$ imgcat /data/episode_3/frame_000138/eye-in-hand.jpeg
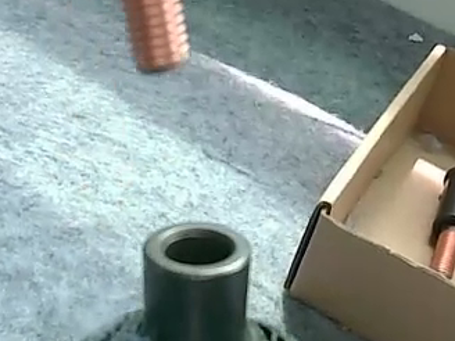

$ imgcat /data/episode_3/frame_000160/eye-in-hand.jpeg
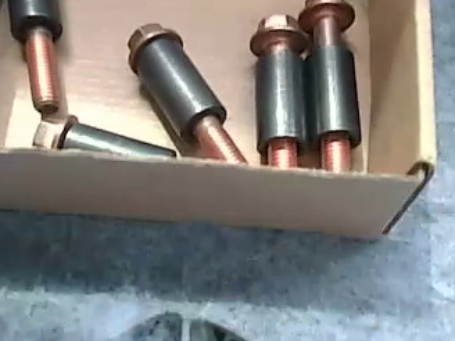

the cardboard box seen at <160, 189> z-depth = 18.2cm
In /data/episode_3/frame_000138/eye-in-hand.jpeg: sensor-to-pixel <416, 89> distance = 28.6cm
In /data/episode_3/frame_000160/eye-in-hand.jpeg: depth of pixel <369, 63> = 23.8cm
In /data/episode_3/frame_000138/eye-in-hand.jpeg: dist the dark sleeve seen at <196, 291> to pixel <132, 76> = 26.1cm
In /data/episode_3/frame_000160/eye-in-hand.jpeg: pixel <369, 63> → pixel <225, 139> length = 7.0cm
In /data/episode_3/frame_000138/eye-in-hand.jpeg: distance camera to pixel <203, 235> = 10.8cm
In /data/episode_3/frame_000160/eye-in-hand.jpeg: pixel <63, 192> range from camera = 19.0cm
